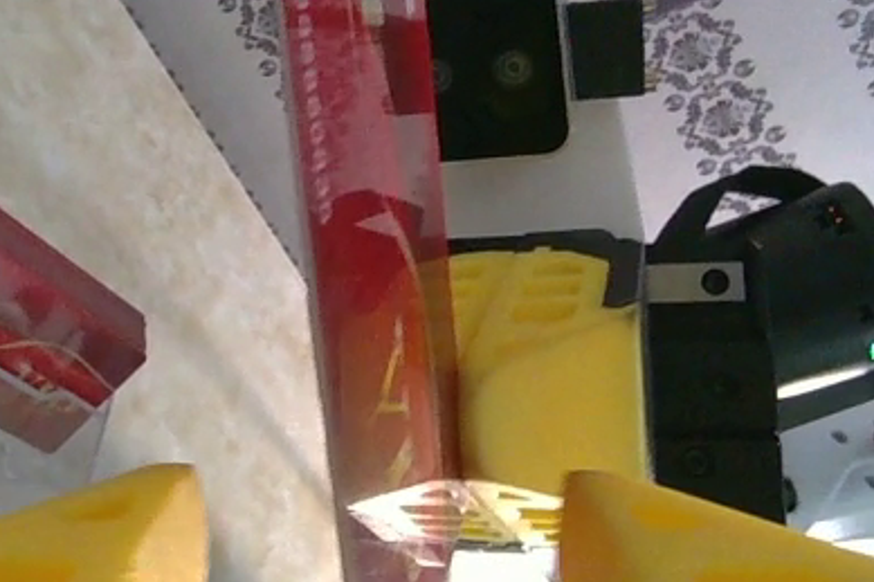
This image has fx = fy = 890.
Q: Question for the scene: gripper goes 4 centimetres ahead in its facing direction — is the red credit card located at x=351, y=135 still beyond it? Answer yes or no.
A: No.
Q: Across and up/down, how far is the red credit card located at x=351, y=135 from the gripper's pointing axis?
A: Left by 0.4 centimetres / up by 3.2 centimetres.
